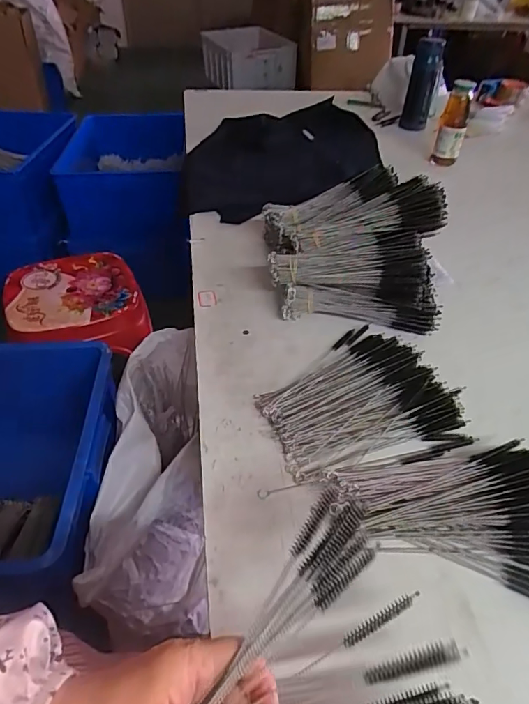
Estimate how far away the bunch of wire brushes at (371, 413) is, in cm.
53.0
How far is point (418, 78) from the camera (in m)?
1.169
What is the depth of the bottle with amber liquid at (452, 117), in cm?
103.1
